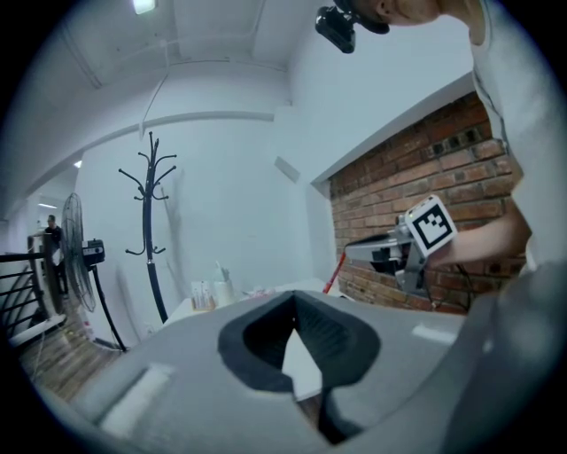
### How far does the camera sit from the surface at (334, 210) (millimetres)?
925

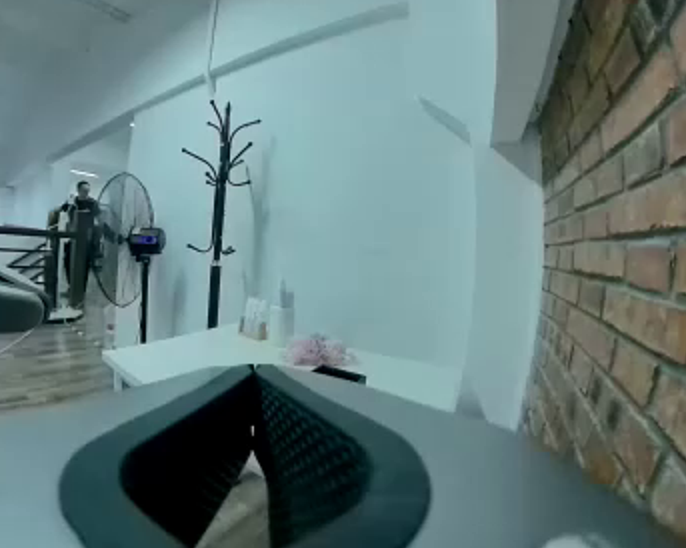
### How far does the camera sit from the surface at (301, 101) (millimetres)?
1273

